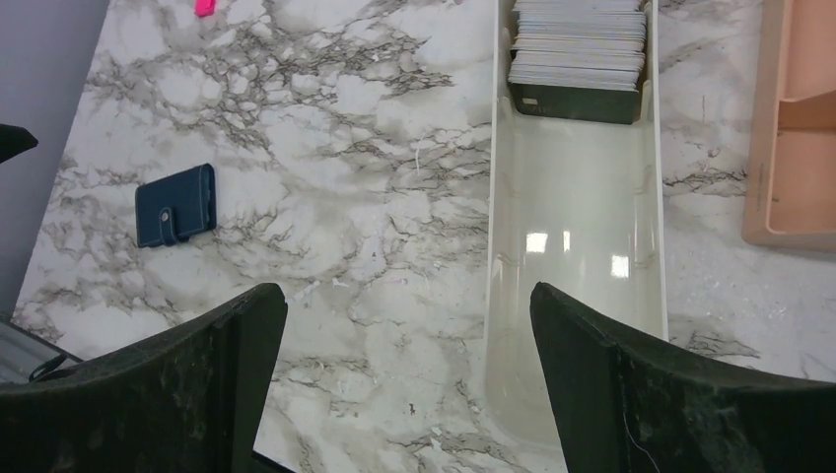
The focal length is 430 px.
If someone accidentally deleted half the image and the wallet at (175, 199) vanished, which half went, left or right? left
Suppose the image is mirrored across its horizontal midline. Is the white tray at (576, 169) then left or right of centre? right
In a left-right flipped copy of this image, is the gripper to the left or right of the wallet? left
